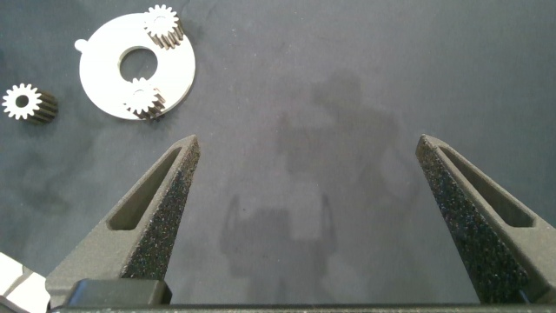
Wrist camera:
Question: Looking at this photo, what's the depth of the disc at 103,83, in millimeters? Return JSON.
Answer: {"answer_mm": 339}

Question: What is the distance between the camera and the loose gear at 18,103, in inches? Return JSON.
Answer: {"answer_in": 12.5}

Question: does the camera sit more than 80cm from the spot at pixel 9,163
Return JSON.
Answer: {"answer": false}

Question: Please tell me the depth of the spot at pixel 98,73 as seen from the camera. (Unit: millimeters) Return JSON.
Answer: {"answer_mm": 340}

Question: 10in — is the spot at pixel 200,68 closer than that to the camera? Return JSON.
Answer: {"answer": false}

